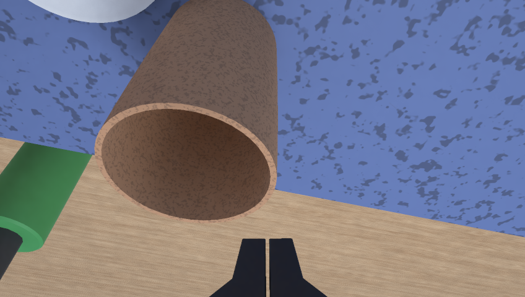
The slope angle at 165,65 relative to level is 88°.
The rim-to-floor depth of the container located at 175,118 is 114 mm.
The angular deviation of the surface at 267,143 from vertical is 0°.
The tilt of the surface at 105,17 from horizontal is 28°.
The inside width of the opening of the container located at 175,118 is 84 mm.
